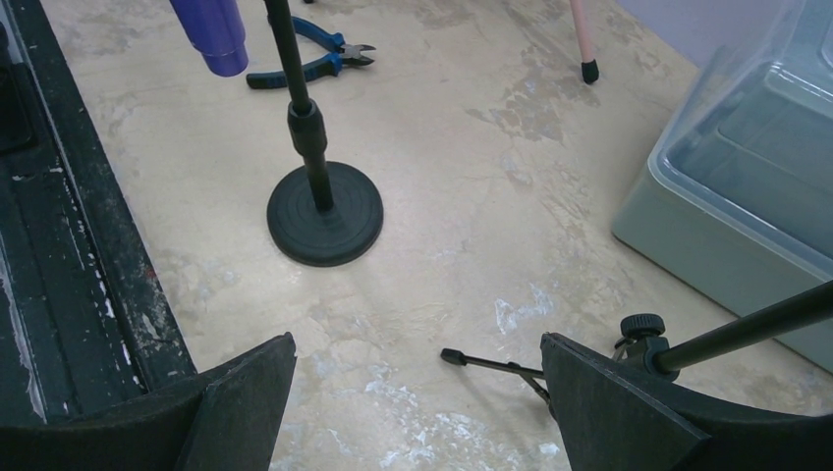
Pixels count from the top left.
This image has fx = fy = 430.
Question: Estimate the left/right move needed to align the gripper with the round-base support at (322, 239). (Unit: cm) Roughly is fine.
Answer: Left 9 cm

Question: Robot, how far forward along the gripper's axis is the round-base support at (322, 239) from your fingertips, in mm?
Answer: Roughly 208 mm

